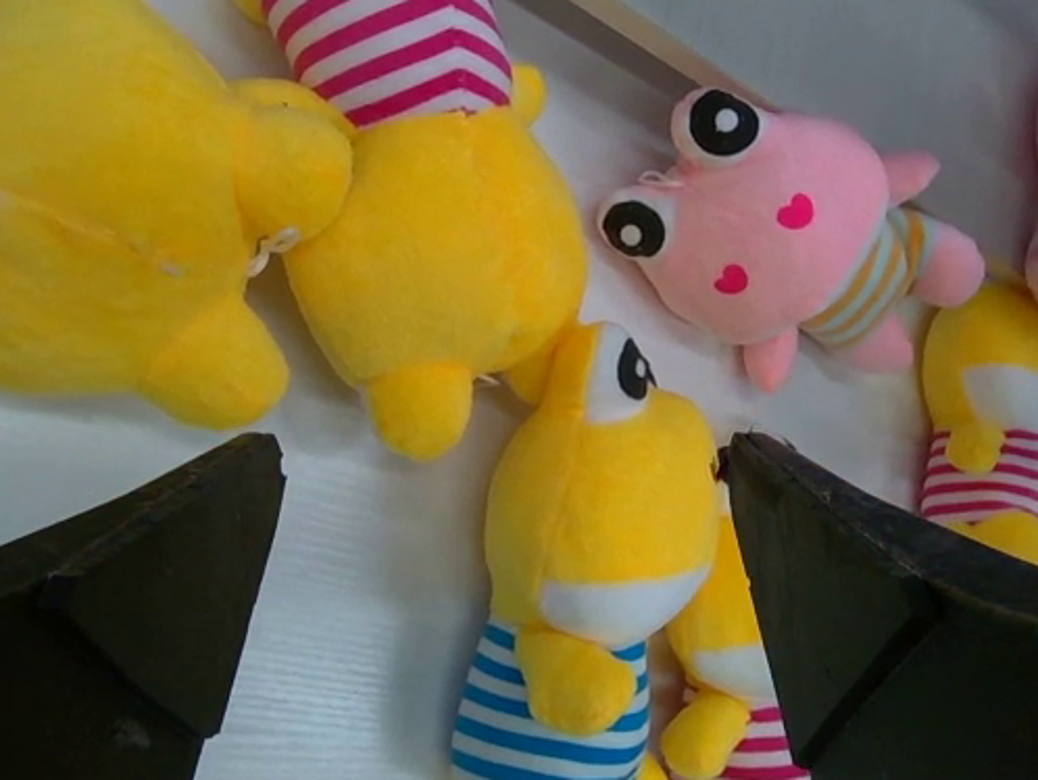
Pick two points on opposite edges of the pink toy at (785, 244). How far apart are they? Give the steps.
True size: about 10.6 cm
Edges: (711, 332), (871, 145)
Size in the image = sqrt((871 - 711)^2 + (332 - 145)^2) = 246 px
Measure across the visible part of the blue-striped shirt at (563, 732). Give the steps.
True size: about 7.1 cm
Edges: (458, 718), (644, 744)
Size in the image = sqrt((644 - 458)^2 + (744 - 718)^2) = 188 px
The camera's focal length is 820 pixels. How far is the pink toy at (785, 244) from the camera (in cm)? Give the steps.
Distance from the camera = focal length * true size / size in the image = 820 * 10.6 / 246 = 35.3 cm
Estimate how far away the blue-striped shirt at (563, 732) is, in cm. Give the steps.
Distance from the camera = focal length * true size / size in the image = 820 * 7.1 / 188 = 31.0 cm
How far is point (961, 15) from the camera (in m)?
0.450
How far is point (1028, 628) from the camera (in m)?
0.061
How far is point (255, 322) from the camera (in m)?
0.238
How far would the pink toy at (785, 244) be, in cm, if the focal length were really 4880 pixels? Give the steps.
Distance from the camera = focal length * true size / size in the image = 4880 * 10.6 / 246 = 210.3 cm
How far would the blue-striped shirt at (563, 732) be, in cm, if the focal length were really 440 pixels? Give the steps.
Distance from the camera = focal length * true size / size in the image = 440 * 7.1 / 188 = 16.6 cm
